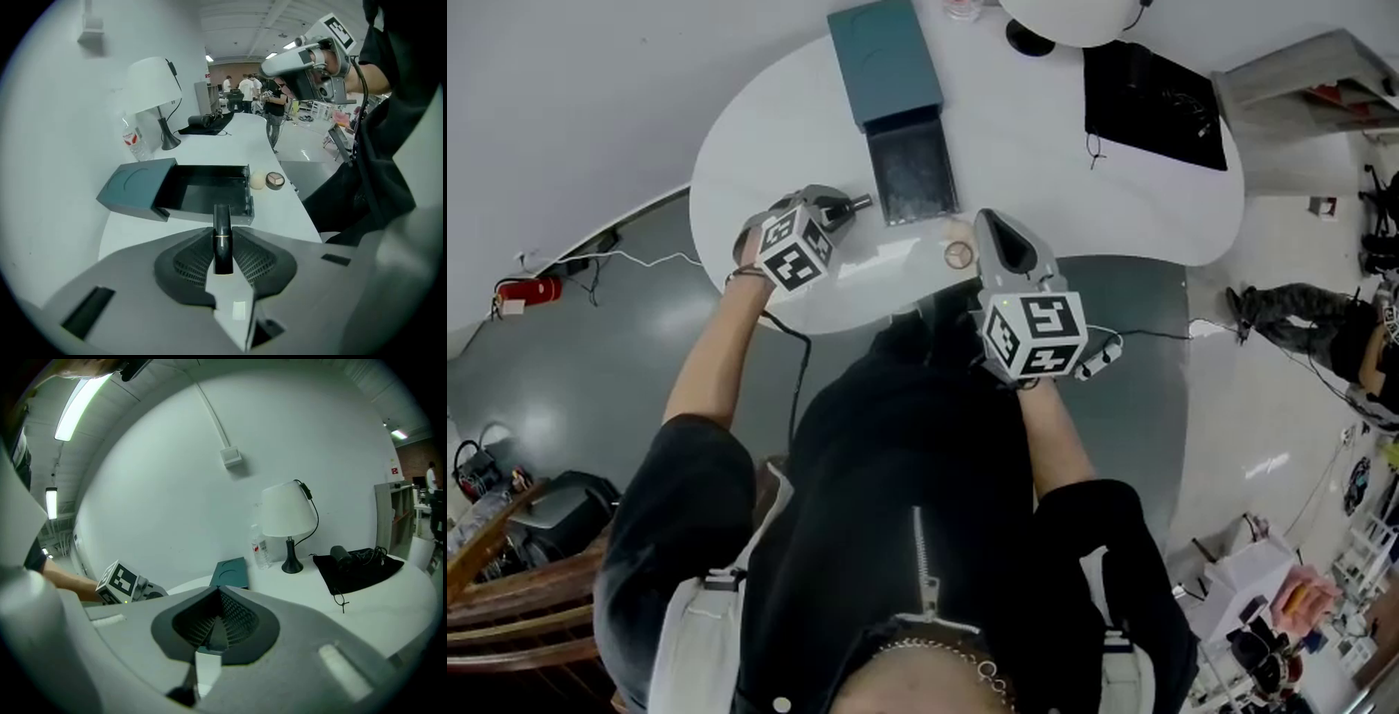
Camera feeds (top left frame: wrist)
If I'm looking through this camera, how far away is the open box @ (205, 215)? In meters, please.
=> 0.18 meters.
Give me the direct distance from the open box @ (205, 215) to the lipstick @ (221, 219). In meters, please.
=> 0.07 meters.
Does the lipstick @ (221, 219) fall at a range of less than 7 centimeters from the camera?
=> No.
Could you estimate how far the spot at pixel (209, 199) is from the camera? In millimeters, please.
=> 245 millimeters.
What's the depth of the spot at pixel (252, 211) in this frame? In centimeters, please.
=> 17 centimeters.
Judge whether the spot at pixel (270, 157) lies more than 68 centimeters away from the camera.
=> No.
